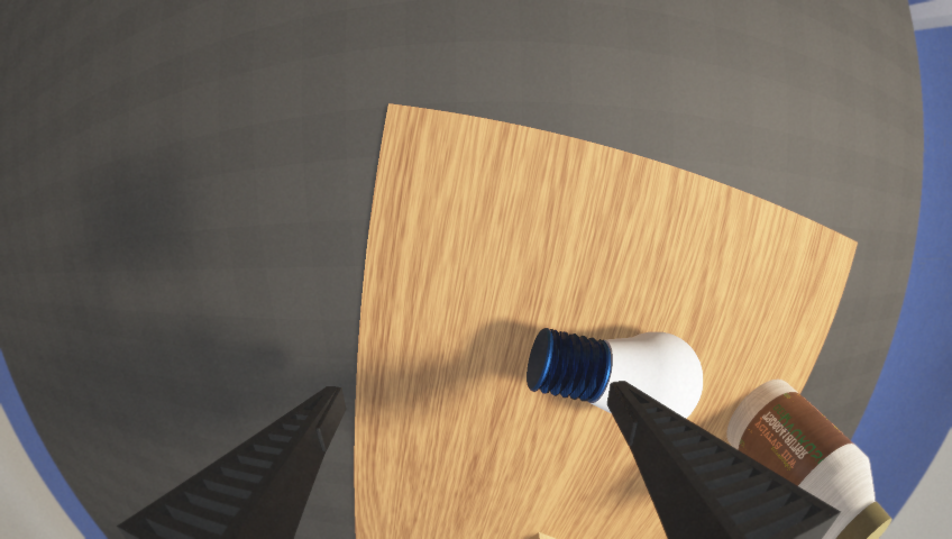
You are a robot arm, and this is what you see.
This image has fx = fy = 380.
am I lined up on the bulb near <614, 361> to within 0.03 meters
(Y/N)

N.

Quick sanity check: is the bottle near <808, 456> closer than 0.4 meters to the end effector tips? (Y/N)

Y.

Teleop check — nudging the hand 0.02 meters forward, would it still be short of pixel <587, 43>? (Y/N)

Y.

